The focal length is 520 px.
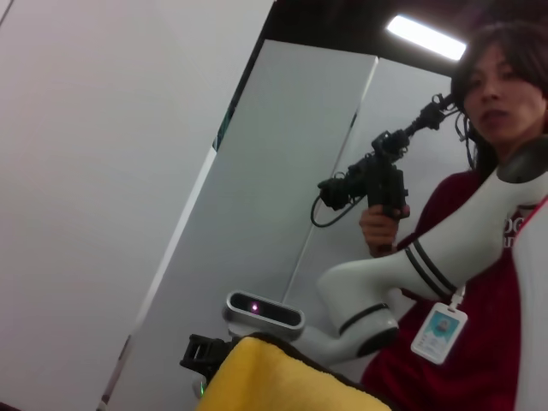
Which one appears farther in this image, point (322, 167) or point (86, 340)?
point (322, 167)

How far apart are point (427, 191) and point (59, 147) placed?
0.934 m

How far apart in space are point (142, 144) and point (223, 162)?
675 mm

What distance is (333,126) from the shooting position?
1532 mm

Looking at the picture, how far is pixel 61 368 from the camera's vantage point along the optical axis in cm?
83.0

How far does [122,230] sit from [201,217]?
0.657 meters

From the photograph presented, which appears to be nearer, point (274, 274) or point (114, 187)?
point (114, 187)

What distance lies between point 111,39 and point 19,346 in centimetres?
52.0

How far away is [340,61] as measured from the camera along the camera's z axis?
62.72 inches

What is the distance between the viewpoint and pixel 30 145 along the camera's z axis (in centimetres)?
84.8

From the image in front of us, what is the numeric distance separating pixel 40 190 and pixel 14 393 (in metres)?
0.318

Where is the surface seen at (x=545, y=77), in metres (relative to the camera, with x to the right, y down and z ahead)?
(0.452, -0.214, 0.858)

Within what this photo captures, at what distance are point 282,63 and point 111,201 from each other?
917 millimetres

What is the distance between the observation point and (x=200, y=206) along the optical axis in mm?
1531

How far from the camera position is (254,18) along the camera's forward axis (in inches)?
37.36

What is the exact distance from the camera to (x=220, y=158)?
5.113 feet

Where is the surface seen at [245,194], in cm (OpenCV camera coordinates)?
(-6.8, -3.9, 151.5)

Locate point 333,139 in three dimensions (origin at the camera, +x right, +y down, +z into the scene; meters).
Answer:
(0.190, -0.202, 1.521)

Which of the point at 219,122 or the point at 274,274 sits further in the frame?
the point at 274,274

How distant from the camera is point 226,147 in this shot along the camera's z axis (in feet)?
5.133

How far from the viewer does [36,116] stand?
2.798 feet
